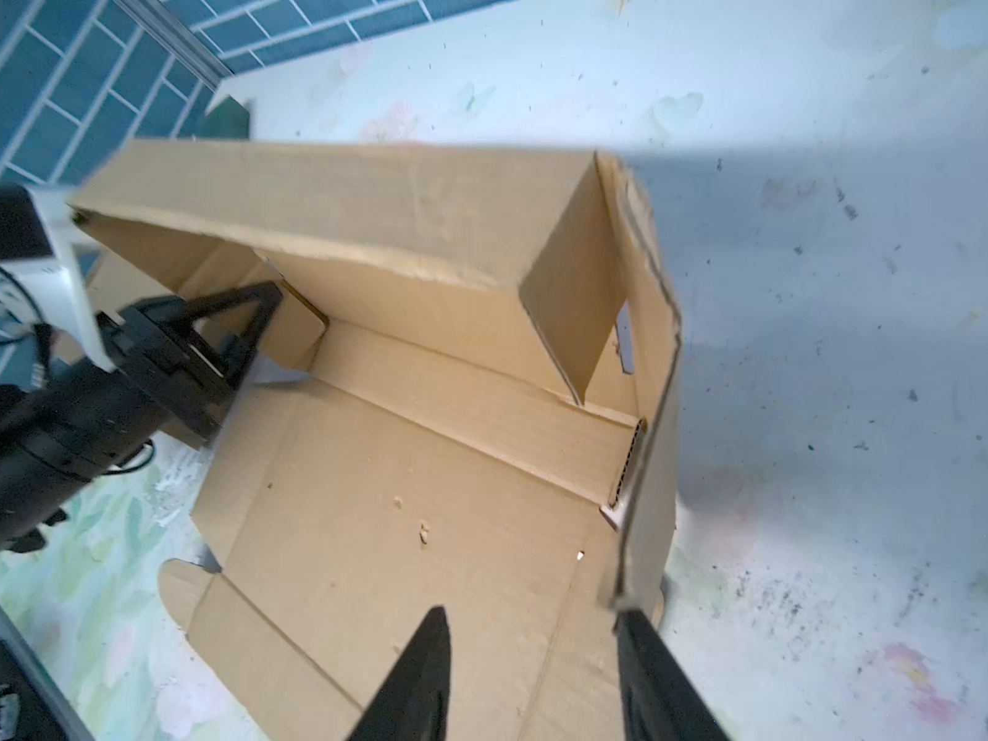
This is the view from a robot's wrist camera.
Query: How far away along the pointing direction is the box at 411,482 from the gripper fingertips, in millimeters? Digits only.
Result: 172
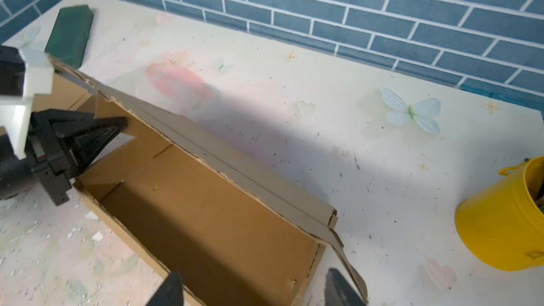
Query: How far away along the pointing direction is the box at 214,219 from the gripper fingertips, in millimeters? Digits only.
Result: 214
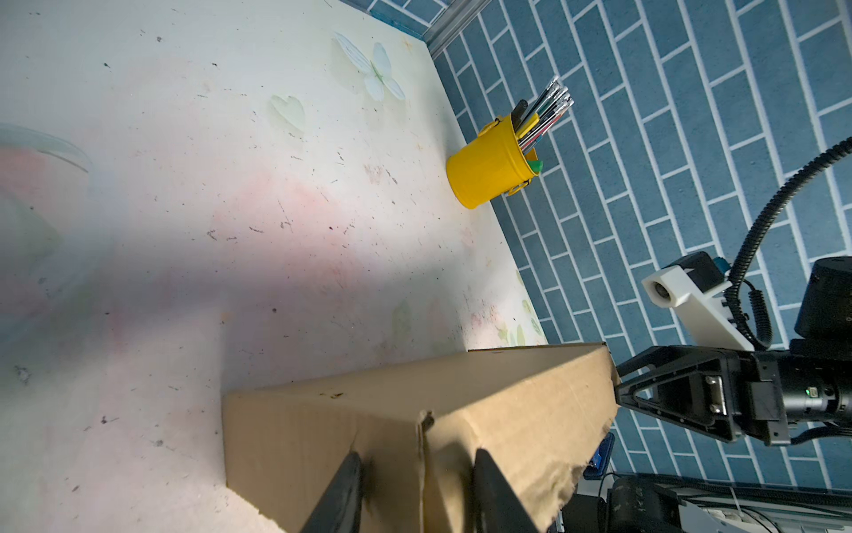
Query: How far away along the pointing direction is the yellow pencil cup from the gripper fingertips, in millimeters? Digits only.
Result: 425
